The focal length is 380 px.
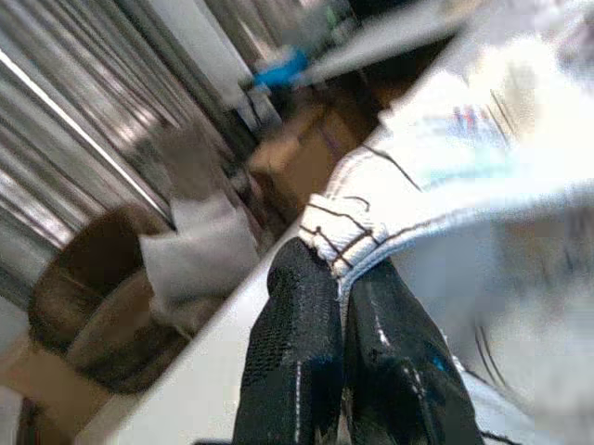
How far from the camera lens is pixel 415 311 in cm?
6.4

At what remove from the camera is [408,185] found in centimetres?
8.4

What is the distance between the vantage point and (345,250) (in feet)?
0.244

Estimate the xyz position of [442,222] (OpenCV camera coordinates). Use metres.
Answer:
(0.028, 0.000, 0.075)

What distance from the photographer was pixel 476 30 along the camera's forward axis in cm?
88.0

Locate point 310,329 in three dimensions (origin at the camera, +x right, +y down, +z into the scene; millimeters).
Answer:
(2, 17, 62)

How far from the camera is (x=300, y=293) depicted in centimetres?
6.7

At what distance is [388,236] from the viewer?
0.073 metres

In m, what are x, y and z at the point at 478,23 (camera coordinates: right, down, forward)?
(0.423, -0.476, 0.895)

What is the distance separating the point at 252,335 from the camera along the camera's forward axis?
0.219 feet

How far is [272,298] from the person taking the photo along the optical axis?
69 mm

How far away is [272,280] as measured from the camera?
79mm
